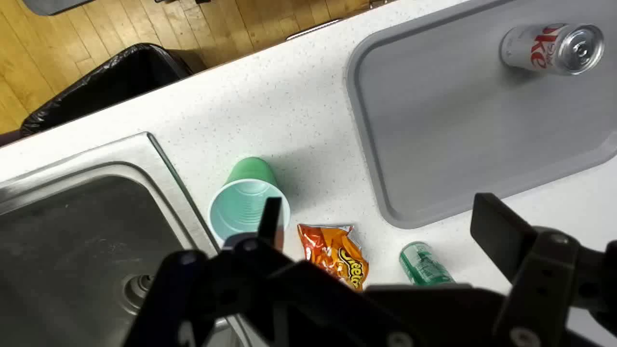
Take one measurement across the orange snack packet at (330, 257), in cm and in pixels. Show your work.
Actual size ≈ 8.6 cm
Endpoints: (305, 257), (363, 258)
Size in pixels = √((363 − 305)² + (258 − 257)²) = 58 px
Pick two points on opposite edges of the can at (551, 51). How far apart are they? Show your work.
Actual size ≈ 5.6 cm
Endpoints: (551, 72), (553, 23)
Size in pixels = √((553 − 551)² + (72 − 23)²) = 49 px
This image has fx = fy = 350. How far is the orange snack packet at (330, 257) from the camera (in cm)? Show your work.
Depth = focal length × actual size ÷ size in pixels = 350 × 8.6 ÷ 58 = 51.9 cm
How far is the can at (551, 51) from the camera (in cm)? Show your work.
Depth = focal length × actual size ÷ size in pixels = 350 × 5.6 ÷ 49 = 40.0 cm
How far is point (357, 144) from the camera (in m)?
0.51
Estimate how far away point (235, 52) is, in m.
1.27
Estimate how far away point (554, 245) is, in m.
0.11
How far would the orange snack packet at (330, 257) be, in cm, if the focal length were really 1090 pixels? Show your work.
Depth = focal length × actual size ÷ size in pixels = 1090 × 8.6 ÷ 58 = 161.6 cm
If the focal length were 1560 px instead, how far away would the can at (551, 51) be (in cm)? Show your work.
Depth = focal length × actual size ÷ size in pixels = 1560 × 5.6 ÷ 49 = 178.3 cm
